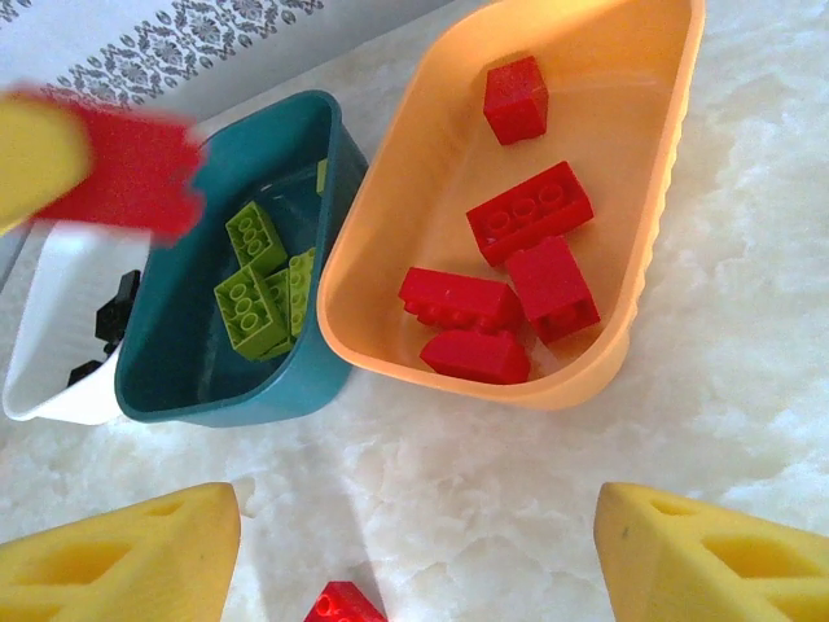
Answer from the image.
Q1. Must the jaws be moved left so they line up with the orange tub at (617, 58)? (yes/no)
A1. no

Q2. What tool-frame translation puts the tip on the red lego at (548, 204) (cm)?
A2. right by 7.3 cm; up by 0.7 cm; forward by 20.8 cm

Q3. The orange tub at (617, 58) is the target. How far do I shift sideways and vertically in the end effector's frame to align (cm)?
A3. right by 12.4 cm; up by 8.0 cm

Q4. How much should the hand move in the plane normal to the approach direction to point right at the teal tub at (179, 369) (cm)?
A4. left by 17.1 cm; down by 12.4 cm

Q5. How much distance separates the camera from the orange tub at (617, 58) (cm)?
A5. around 30.8 cm

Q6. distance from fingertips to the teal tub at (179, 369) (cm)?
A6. around 32.6 cm

